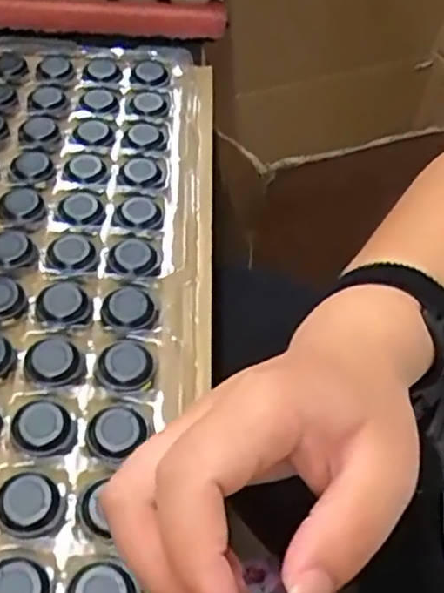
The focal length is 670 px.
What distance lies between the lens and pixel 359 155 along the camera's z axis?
0.643 m

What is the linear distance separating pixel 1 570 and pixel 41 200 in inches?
8.77

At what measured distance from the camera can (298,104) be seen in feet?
3.548

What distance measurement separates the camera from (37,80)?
0.485 m

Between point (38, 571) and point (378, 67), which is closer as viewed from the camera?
point (38, 571)

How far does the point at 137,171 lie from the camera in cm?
43.3

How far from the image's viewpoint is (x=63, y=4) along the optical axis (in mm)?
528

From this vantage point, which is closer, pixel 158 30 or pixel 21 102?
pixel 21 102

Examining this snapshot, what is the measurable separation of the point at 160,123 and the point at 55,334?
0.639 feet

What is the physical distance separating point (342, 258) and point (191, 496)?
53.8cm

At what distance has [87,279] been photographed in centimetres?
37.1

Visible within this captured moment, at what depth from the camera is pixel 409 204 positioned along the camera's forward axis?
384mm

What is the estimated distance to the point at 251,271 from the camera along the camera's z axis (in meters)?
0.682

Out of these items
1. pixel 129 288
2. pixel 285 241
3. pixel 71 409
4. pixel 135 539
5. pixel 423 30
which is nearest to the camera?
pixel 135 539

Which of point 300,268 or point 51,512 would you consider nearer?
point 51,512

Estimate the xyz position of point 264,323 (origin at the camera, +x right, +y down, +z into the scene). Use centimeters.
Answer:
(4.2, 2.8, 70.3)

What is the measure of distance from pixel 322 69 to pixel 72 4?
608 millimetres

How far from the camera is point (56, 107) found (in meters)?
0.468

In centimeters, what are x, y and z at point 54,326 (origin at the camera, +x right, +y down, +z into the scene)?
(-8.9, 1.6, 34.8)

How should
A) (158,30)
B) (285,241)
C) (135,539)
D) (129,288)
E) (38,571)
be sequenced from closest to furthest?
(135,539), (38,571), (129,288), (158,30), (285,241)

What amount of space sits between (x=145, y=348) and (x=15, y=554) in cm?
11.9

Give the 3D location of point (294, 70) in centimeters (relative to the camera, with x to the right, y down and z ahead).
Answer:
(10.8, -34.4, 103.5)

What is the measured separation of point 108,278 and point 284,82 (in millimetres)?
760
